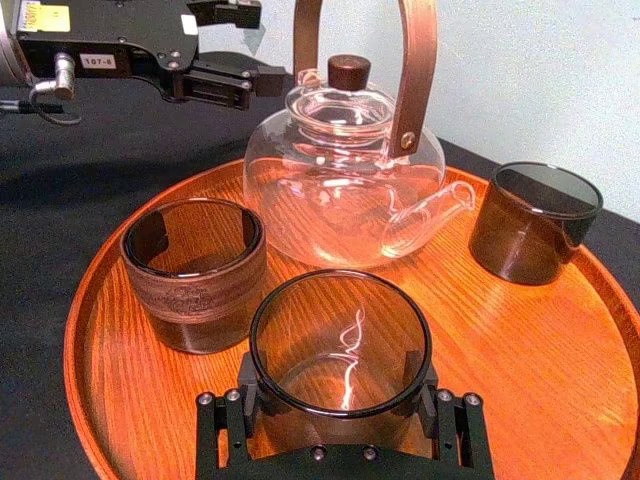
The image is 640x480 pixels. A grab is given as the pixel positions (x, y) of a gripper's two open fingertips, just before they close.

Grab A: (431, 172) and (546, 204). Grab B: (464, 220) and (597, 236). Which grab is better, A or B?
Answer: B

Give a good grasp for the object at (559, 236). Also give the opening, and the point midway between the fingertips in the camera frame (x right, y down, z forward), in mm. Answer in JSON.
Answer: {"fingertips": [[466, 202], [600, 246]], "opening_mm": 88, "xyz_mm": [141, -16, 267]}

